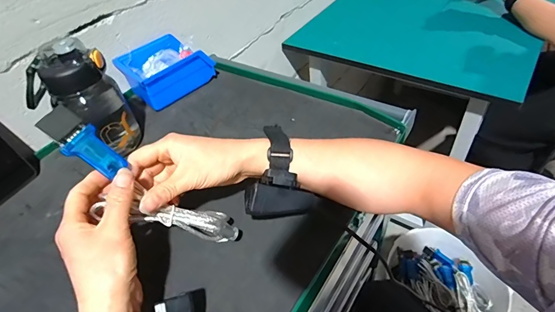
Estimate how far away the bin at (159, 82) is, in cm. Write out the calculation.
Edges: (133, 91), (202, 51)
True size: about 14.3 cm
Size in the image = sqrt((202 - 133)^2 + (91 - 51)^2) = 80 px
Focal length: about 340 px
Distance from the camera = focal length * true size / size in the image = 340 * 14.3 / 80 = 60.8 cm
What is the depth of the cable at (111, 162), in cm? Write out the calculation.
Edges: (46, 113), (236, 240)
True size: about 23.1 cm
Size in the image = sqrt((236 - 46)^2 + (240 - 113)^2) = 229 px
Distance from the camera = focal length * true size / size in the image = 340 * 23.1 / 229 = 34.3 cm
